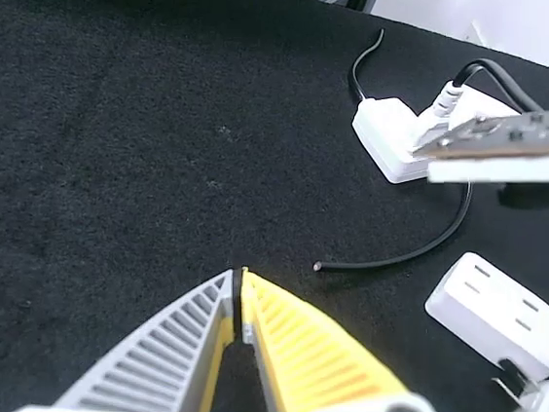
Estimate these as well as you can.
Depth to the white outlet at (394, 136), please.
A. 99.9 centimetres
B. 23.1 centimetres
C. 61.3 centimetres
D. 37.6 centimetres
B
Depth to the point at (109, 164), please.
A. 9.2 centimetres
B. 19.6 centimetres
B
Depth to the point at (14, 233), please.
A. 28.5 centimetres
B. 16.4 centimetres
B
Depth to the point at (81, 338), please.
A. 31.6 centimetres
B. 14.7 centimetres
B
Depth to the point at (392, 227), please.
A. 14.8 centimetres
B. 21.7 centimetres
B
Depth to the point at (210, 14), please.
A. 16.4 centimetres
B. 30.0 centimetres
B
